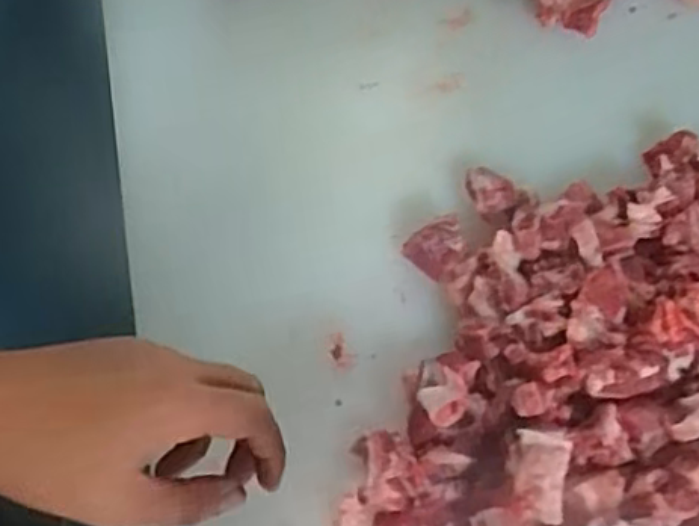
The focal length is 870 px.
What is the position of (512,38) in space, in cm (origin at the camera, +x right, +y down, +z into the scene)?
(10.8, -14.9, 58.1)

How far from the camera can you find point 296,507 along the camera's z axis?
1.614 feet

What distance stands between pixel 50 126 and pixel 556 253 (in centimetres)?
153.2

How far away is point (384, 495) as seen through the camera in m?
0.48

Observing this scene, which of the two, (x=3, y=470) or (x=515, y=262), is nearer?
(x=3, y=470)

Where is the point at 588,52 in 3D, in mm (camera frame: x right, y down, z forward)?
(159, -141, 588)

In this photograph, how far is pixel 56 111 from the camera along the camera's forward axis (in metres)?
1.80

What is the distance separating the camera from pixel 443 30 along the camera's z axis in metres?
0.58

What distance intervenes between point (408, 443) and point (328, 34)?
274 millimetres

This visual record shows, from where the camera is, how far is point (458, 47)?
0.58 m

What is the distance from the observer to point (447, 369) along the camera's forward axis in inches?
19.57

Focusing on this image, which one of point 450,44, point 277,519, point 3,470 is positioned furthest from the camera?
point 450,44

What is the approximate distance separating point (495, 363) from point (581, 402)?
49 millimetres

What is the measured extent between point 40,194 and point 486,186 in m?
1.60

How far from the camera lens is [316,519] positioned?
49.1 cm

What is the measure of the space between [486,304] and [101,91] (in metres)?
1.39

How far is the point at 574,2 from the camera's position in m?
0.55

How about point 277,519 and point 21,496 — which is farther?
point 277,519

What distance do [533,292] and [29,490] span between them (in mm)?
290

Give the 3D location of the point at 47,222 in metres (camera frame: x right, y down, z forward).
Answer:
(-0.696, -0.091, 1.961)

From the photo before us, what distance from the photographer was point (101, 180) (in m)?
1.91

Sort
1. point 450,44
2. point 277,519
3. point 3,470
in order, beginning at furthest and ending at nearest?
point 450,44
point 277,519
point 3,470

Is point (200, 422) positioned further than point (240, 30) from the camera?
No
